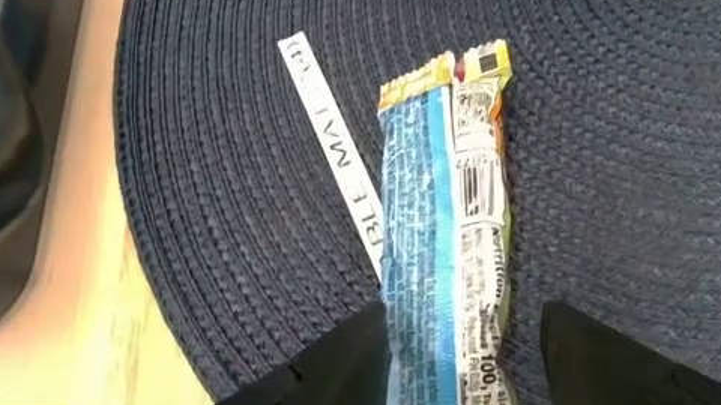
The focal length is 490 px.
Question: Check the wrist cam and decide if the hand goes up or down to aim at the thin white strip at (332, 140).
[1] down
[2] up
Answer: 2

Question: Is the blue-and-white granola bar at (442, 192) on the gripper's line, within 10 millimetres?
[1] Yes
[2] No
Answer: 2

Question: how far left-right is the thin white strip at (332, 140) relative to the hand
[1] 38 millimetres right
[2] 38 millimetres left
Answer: 2

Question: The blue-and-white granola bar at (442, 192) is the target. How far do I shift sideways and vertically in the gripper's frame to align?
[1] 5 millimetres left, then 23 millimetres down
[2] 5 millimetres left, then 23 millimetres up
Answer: 2

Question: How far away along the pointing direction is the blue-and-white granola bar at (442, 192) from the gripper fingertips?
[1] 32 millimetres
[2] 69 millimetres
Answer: 1

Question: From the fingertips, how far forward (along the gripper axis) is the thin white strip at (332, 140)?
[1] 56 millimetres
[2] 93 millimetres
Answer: 1

